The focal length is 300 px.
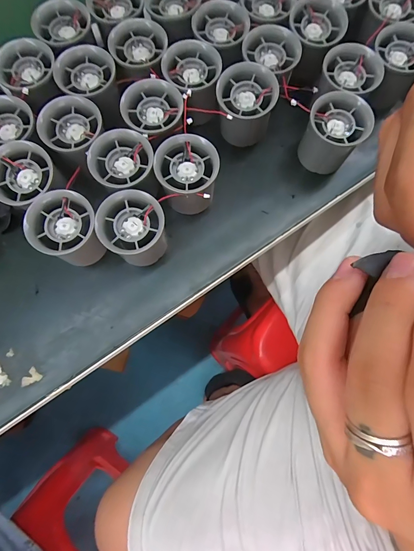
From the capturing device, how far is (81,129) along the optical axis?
28.0 centimetres

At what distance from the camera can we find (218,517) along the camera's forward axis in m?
0.35

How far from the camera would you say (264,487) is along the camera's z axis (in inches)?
14.44

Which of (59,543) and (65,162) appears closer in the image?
(65,162)

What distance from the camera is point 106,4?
12.10 inches

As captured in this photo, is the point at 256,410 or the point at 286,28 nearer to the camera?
the point at 286,28

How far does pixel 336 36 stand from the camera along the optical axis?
0.30m

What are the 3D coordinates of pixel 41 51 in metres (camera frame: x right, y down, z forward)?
(-0.158, -0.215, 0.287)

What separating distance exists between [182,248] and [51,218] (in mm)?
119

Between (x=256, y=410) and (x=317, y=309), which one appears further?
(x=256, y=410)

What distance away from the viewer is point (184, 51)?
0.29 metres

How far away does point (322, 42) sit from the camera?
0.30 metres

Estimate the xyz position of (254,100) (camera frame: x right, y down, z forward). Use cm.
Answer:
(4.5, -16.5, 28.3)

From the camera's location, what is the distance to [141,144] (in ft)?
0.88

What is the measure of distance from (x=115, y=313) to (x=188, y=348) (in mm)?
720

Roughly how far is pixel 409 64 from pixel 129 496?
62.5 centimetres

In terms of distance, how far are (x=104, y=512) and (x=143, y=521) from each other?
0.07 m

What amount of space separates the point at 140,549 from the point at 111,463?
0.49m

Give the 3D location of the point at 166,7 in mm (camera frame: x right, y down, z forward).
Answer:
(-41, -275, 308)

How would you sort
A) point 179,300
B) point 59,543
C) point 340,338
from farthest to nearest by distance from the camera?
point 59,543, point 179,300, point 340,338

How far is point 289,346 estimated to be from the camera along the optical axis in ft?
1.75

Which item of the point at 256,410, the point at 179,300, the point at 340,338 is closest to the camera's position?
the point at 340,338

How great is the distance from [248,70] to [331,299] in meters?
0.26
